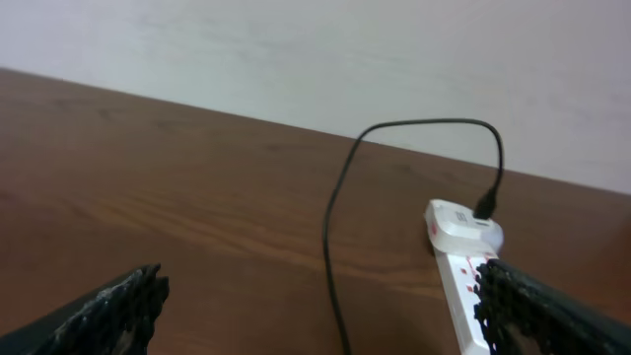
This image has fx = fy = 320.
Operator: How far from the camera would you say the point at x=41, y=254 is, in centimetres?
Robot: 29.8 cm
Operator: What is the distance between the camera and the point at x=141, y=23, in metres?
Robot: 0.580 m
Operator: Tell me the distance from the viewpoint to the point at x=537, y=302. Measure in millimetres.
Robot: 71 mm
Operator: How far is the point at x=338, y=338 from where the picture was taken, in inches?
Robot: 10.2 in
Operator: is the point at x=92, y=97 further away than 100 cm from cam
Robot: No
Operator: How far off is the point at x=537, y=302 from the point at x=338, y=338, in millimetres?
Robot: 218 mm
